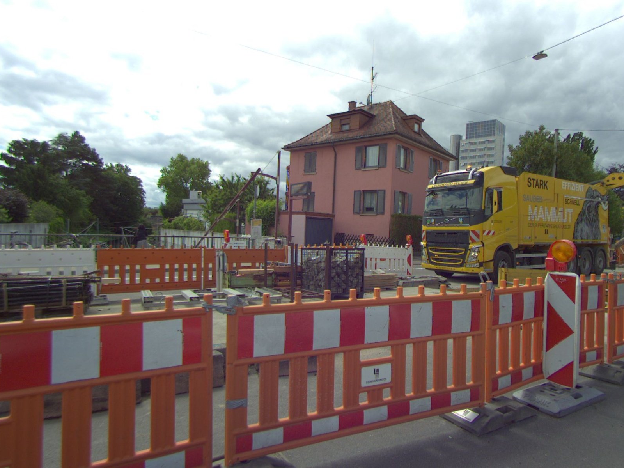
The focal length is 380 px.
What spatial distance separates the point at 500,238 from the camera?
12384mm

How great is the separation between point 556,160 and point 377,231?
21.1m

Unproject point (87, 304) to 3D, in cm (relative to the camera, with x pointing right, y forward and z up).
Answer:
(-365, 628, -110)

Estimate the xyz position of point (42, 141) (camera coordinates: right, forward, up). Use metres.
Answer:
(-40.85, 58.71, 13.46)

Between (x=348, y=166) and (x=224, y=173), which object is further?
(x=224, y=173)

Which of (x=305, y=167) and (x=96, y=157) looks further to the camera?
(x=96, y=157)

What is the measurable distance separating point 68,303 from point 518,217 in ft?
42.7

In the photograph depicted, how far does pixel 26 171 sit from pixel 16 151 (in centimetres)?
759

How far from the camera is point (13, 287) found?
5.25 metres

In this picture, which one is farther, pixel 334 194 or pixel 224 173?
pixel 224 173

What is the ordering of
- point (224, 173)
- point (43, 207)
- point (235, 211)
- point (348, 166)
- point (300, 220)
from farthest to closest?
point (43, 207) → point (224, 173) → point (235, 211) → point (348, 166) → point (300, 220)

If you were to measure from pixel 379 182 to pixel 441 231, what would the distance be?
12.2 meters

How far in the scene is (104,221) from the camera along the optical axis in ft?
263

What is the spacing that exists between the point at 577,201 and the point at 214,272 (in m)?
14.8

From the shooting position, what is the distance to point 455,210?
39.9 ft

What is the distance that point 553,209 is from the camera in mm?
14307

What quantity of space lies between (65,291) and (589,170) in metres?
50.0

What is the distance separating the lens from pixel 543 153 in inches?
1264

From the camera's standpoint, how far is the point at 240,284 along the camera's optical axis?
7.82m

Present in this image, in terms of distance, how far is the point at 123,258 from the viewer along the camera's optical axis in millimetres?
8154

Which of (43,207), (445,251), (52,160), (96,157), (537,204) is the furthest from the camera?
(96,157)

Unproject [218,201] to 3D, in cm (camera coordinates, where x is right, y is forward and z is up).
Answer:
(-798, 3304, 270)

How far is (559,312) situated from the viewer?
11.7 ft
